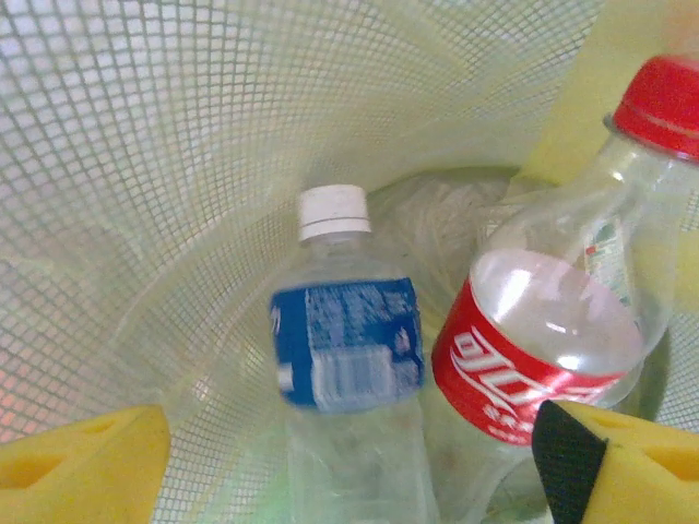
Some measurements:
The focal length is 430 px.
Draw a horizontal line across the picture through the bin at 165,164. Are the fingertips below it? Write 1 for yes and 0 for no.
1.
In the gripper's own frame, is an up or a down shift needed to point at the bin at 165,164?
Up.
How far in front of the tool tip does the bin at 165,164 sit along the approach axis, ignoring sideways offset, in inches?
1.5 inches.
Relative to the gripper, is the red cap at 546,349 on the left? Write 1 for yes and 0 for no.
0
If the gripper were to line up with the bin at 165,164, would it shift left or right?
Left.
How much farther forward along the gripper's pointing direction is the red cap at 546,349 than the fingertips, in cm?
4.0 centimetres.
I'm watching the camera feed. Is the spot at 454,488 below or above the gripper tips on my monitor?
Below.
